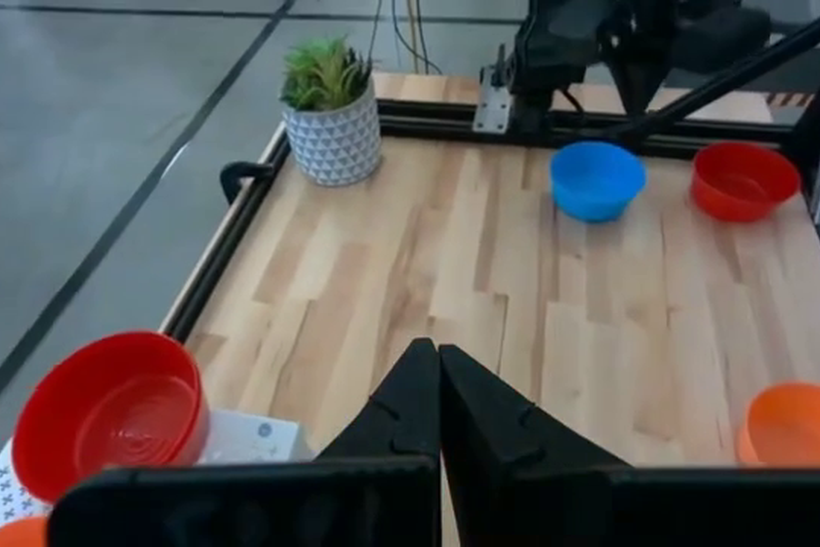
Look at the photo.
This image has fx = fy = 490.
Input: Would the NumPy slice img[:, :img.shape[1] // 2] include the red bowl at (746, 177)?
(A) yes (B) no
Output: (B) no
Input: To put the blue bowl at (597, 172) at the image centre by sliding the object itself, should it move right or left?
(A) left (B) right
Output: (A) left
